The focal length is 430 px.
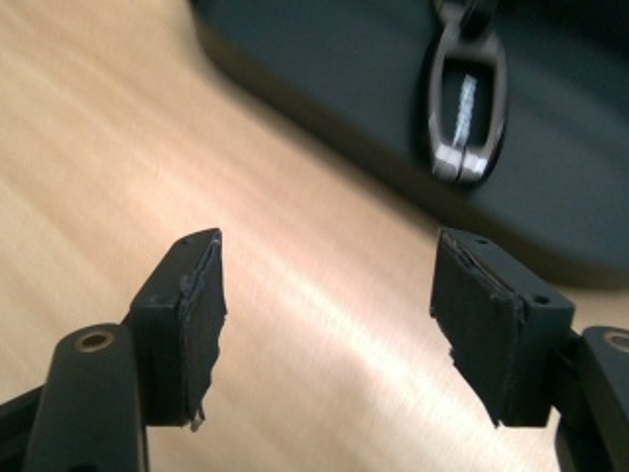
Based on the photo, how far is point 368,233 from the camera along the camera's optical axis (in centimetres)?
18.9

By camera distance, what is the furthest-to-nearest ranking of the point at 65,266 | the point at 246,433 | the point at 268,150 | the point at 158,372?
the point at 268,150, the point at 65,266, the point at 246,433, the point at 158,372

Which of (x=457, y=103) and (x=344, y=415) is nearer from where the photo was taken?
(x=344, y=415)

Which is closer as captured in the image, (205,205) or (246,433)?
(246,433)

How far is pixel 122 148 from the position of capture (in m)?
0.20

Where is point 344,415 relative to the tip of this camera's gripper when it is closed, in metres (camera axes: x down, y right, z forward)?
(0.060, 0.008, 0.045)

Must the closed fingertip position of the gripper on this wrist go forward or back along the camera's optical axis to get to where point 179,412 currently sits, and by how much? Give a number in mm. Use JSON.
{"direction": "back", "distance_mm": 42}

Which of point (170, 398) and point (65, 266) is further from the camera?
point (65, 266)

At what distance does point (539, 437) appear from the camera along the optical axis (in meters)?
0.16

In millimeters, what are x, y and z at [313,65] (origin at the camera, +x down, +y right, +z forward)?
(-92, -1, 230)

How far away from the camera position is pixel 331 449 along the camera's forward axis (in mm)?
153

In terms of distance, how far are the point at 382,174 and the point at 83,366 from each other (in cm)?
15.5

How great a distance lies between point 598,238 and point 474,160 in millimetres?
64

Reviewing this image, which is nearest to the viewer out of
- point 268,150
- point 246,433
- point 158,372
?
point 158,372

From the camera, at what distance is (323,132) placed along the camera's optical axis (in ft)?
0.66

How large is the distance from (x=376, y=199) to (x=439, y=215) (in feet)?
0.09

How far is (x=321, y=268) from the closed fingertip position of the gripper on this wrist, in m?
0.07

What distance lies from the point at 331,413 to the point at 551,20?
24.3 cm

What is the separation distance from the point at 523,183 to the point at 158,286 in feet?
0.59

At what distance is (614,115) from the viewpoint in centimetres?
22.1

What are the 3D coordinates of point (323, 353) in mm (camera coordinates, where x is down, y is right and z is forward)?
(46, 3, 167)

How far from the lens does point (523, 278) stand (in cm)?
7.8

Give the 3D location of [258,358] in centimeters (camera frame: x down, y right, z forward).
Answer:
(4.8, -2.2, 16.5)

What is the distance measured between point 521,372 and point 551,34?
0.788 feet

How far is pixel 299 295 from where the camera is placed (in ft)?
0.58

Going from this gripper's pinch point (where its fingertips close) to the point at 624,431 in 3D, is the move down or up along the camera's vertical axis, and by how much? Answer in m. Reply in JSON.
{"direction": "down", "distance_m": 0.017}

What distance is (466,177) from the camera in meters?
0.19
